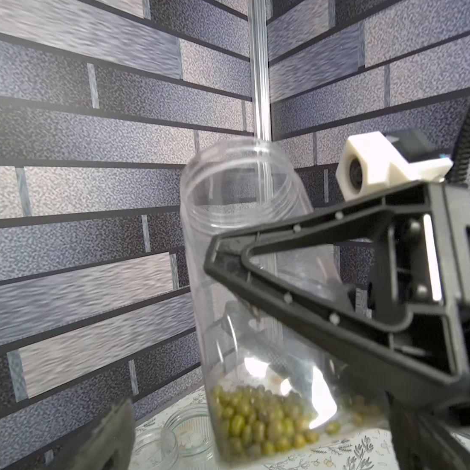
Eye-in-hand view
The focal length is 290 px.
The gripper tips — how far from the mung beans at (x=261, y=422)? Looks like 1.2 centimeters.
